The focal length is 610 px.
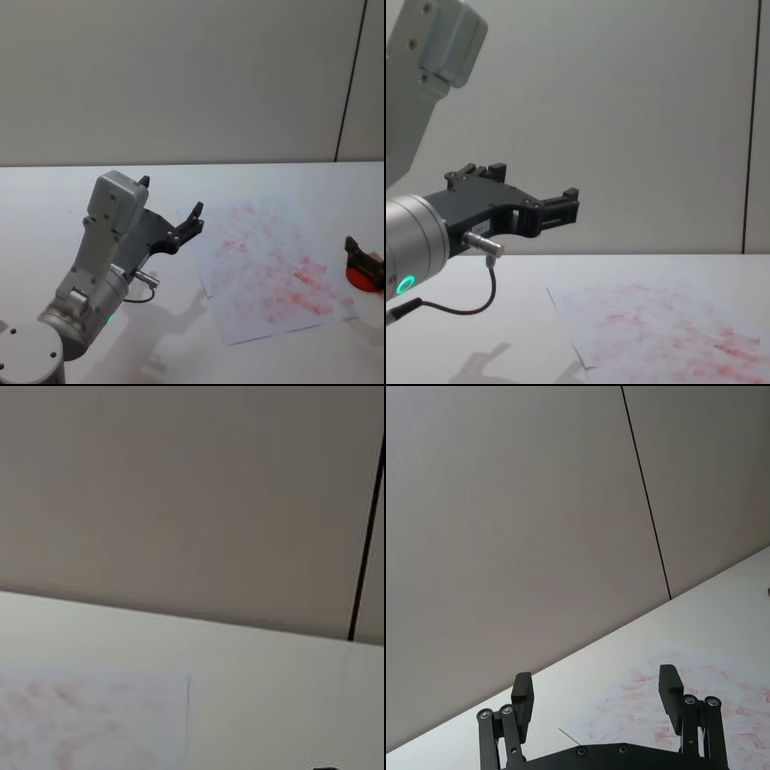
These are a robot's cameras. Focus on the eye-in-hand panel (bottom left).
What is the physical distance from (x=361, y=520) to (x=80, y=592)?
0.261m

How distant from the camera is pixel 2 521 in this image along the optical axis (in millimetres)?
558

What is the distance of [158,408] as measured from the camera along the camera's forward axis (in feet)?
1.592

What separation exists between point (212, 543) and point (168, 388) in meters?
0.131

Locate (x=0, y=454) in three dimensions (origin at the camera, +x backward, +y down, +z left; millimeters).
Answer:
(-528, -106, 166)

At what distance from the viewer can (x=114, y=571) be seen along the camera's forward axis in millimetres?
558

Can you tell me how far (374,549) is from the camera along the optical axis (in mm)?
507

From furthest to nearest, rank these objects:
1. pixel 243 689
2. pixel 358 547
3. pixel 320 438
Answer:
pixel 358 547, pixel 320 438, pixel 243 689

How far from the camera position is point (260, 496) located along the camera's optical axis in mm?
502

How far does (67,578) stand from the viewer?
0.570 m

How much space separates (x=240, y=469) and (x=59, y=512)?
0.546ft

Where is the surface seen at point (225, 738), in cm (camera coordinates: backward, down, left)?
(-38.1, 10.3, -2.1)

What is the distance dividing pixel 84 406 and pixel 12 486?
102mm

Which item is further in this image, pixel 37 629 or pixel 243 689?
pixel 37 629

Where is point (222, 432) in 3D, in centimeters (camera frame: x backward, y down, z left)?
(-48.4, -11.2, -2.3)

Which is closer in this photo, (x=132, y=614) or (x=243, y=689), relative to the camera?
(x=243, y=689)

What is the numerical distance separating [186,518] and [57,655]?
0.523 ft

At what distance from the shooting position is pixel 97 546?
55.0 centimetres

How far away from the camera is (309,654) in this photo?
0.488m

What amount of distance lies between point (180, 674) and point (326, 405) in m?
0.226

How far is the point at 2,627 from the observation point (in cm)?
50.5

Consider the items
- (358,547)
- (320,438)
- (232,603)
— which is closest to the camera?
(320,438)
